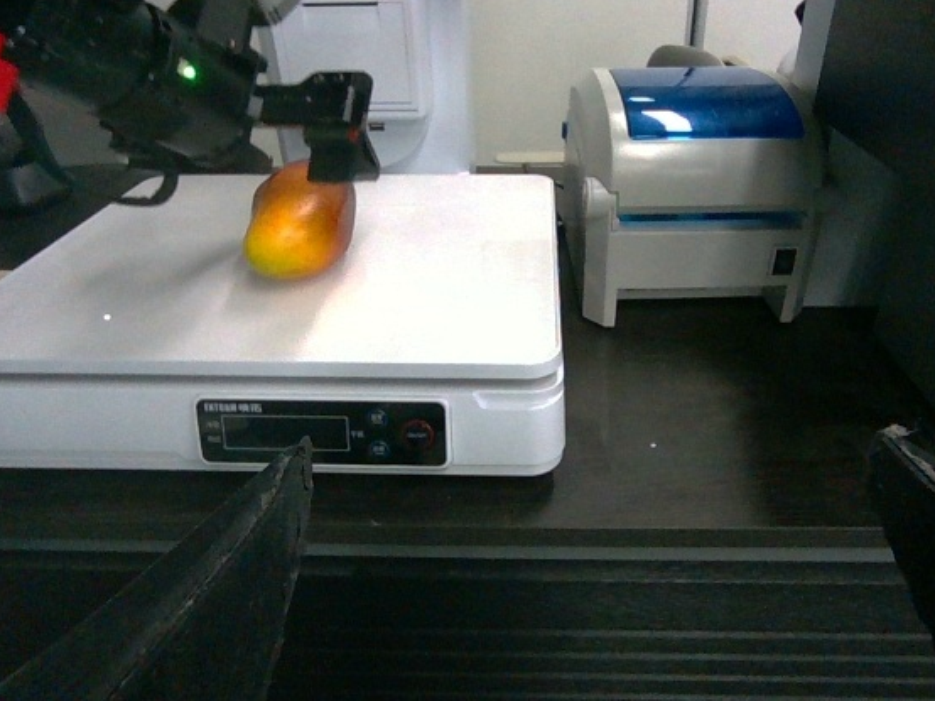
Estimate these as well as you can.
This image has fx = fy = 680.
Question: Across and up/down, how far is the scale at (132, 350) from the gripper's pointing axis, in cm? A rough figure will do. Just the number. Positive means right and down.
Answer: [-22, 13]

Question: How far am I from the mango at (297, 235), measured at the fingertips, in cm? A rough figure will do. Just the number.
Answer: 33

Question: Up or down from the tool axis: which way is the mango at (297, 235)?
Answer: down

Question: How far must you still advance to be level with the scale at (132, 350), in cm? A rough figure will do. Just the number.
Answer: 22

